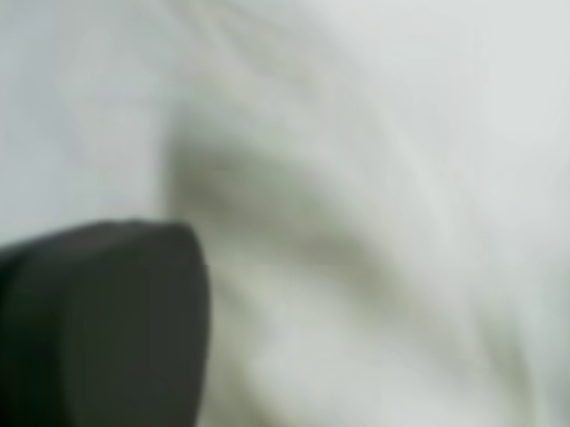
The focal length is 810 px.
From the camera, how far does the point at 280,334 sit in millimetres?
182

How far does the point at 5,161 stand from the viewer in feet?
0.715

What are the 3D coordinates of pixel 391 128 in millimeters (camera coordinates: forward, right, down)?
(186, 24, -19)

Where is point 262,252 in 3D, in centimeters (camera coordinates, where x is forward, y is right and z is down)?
(18.9, -0.4, 0.9)

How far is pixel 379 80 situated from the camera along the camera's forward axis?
190mm

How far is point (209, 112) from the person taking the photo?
201mm

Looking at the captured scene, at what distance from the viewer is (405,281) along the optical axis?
0.177 m

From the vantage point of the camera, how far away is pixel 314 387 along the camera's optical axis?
0.176m

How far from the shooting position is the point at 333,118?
19.2 centimetres

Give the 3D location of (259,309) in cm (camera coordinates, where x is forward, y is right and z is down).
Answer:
(18.5, -0.5, 2.2)

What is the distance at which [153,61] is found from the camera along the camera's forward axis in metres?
0.211

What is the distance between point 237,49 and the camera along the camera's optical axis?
20.4 centimetres
